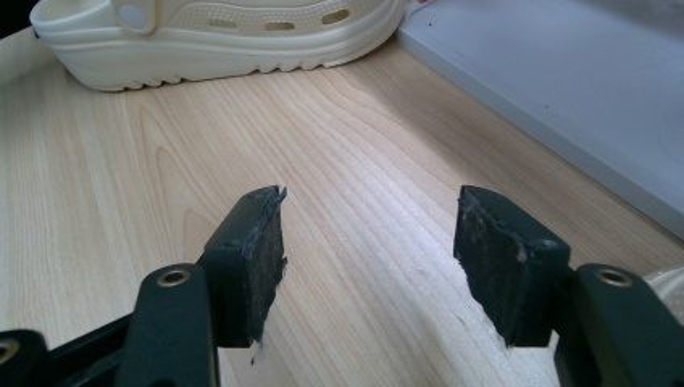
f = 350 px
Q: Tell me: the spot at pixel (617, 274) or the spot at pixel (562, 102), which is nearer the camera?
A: The spot at pixel (617, 274).
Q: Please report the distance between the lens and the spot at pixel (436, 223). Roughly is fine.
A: 169mm.
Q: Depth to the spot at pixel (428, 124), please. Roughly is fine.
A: 202mm.
